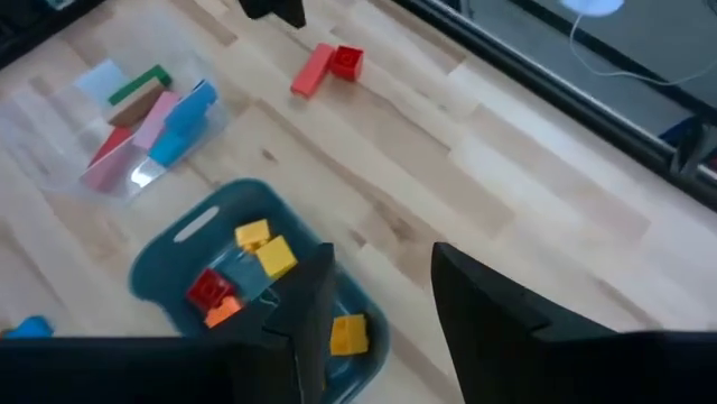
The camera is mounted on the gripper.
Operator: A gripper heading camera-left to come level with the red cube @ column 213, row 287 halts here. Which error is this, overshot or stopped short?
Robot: stopped short
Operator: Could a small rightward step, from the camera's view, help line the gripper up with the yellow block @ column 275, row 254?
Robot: no
